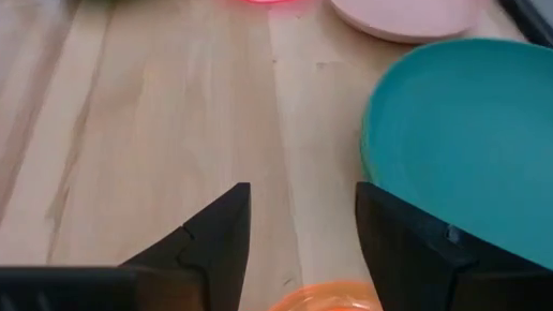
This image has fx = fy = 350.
If I push the large teal plate seen at (x=491, y=145) from its right side, will it move toward the centre or away from the centre of the photo? Answer: toward the centre
If you were moving the large teal plate seen at (x=491, y=145) instead, would you move it right or left, as the camera sees it, to put it dead centre? Answer: left
